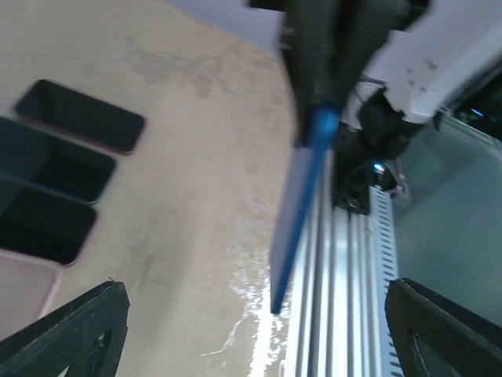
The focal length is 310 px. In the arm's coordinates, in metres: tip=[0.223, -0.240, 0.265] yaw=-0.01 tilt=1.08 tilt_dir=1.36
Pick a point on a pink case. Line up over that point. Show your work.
Pink case: at (30, 279)
Spot straight below the gripper: (166, 365)
Gap right in the image ≈ -0.138 m
Gap up in the image ≈ 0.067 m
Image right, in the arm's axes = (cos(yaw), sin(yaw)) = (cos(-0.01), sin(-0.01)) = (1.000, -0.010)
Image up, in the arm's axes = (-sin(yaw), cos(yaw)) = (0.010, 1.000)
Move = gap right × image right + gap up × image up = -0.138 × (1.000, -0.010) + 0.067 × (0.010, 1.000) = (-0.137, 0.068) m
Goal = tip + move = (0.223, -0.240) + (-0.137, 0.068) = (0.086, -0.172) m
Distance to move = √((-0.137)² + 0.068²) = 0.153 m
Already lined up (within 0.02 m)? 0.153 ≥ 0.02, so no
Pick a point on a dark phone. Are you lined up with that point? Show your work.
Dark phone: at (44, 225)
Spot straight below the gripper: (166, 365)
Gap right in the image ≈ -0.143 m
Gap up in the image ≈ 0.121 m
Image right, in the arm's axes = (cos(yaw), sin(yaw)) = (cos(-0.01), sin(-0.01)) = (1.000, -0.010)
Image up, in the arm's axes = (-sin(yaw), cos(yaw)) = (0.010, 1.000)
Move = gap right × image right + gap up × image up = -0.143 × (1.000, -0.010) + 0.121 × (0.010, 1.000) = (-0.142, 0.122) m
Goal = tip + move = (0.223, -0.240) + (-0.142, 0.122) = (0.081, -0.118) m
Distance to move = √((-0.142)² + 0.122²) = 0.187 m
Lined up (within 0.02 m)? 0.187 ≥ 0.02, so no
